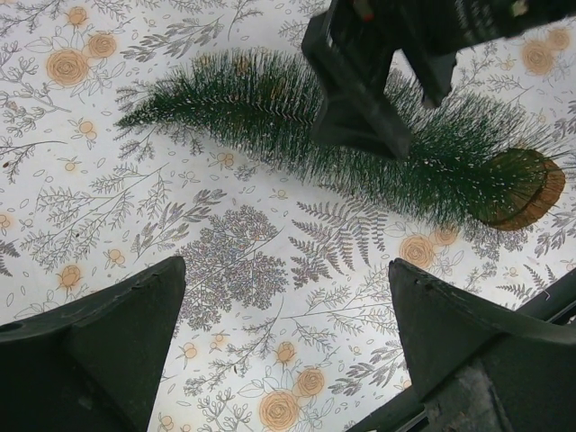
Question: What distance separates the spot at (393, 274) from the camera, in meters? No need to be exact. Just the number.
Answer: 0.14

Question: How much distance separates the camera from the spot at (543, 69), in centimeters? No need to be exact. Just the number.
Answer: 42

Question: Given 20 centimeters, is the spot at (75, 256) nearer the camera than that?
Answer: No

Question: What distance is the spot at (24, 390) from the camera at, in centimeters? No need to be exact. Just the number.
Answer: 6

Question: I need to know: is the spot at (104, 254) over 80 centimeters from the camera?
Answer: No

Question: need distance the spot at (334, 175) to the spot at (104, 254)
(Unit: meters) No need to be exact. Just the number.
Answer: 0.24

